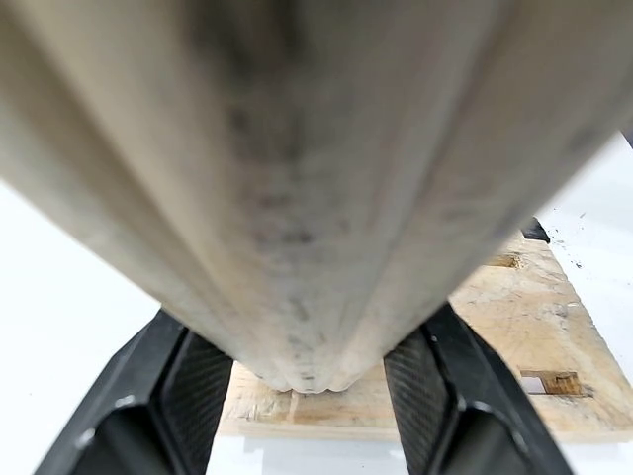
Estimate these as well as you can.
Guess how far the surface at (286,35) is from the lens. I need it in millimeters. Roughly 23 millimeters.
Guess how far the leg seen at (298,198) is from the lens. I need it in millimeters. Roughly 37 millimeters.
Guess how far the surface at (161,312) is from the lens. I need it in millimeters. Roughly 65 millimeters.
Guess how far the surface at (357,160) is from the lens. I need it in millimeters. Roughly 32 millimeters.
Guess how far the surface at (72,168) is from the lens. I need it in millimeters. Roughly 32 millimeters.
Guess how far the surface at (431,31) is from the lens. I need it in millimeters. Roughly 24 millimeters.
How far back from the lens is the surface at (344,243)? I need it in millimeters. I'd say 43 millimeters.
